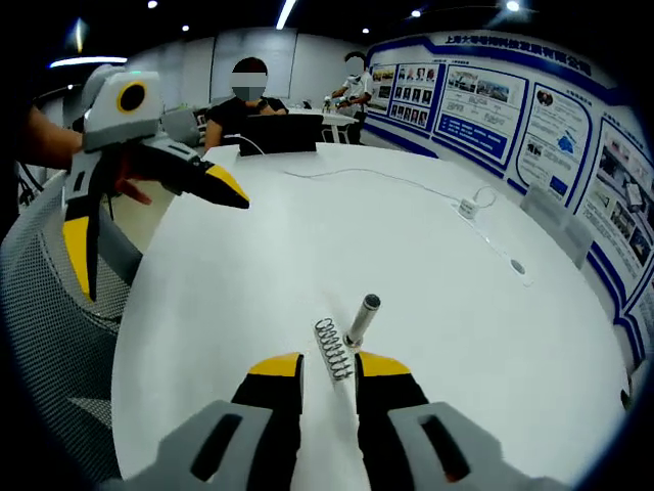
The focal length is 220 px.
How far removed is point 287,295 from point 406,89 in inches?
144.22

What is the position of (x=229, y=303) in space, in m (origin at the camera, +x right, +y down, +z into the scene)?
(-0.094, 0.046, 0.180)

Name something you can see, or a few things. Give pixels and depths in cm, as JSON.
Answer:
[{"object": "spring", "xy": [333, 349], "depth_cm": 15.9}, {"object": "upright pin", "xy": [361, 319], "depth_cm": 14.4}]

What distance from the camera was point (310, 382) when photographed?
14.0cm

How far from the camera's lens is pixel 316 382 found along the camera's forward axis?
0.141m

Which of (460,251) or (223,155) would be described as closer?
(460,251)

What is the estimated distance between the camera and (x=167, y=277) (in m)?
0.185

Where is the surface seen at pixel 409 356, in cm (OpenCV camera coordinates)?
(6.9, 9.1, 16.5)

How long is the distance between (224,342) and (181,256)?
13.0cm

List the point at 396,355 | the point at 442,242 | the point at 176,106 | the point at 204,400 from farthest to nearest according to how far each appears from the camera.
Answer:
the point at 176,106, the point at 442,242, the point at 396,355, the point at 204,400

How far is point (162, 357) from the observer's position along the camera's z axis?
0.402 ft

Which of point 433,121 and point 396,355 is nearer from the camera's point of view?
point 396,355

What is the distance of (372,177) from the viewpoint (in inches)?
19.04

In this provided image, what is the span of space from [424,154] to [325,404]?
10.326ft

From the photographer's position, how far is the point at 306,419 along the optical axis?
0.116 meters

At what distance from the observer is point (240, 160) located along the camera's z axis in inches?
19.25

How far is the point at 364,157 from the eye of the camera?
2.049 feet

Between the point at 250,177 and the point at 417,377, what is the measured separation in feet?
1.429
